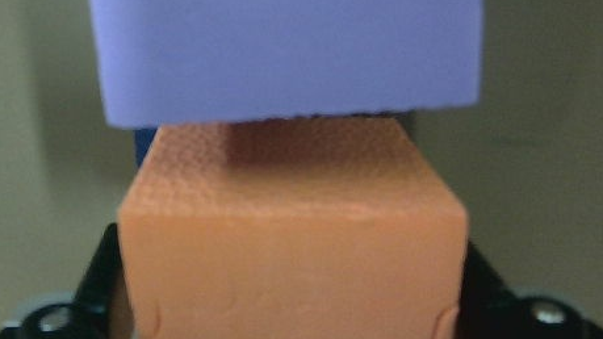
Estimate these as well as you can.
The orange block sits 10.7 centimetres from the camera.
